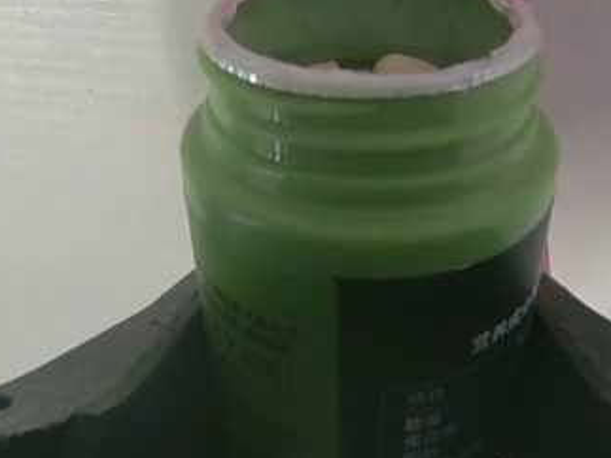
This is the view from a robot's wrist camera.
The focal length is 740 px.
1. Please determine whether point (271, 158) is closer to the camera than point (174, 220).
Yep
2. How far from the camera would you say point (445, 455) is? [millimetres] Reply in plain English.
Point (445, 455) sits about 103 mm away.
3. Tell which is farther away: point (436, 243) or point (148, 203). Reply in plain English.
Point (148, 203).
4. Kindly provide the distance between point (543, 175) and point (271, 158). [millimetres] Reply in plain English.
About 35 mm apart.
